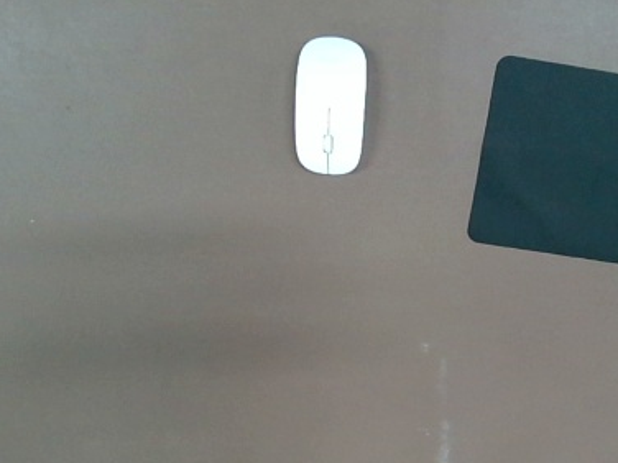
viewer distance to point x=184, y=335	62.5 cm
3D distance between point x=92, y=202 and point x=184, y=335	14.7 cm
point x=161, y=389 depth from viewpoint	64.0 cm
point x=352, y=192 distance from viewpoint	57.6 cm
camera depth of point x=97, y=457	66.5 cm
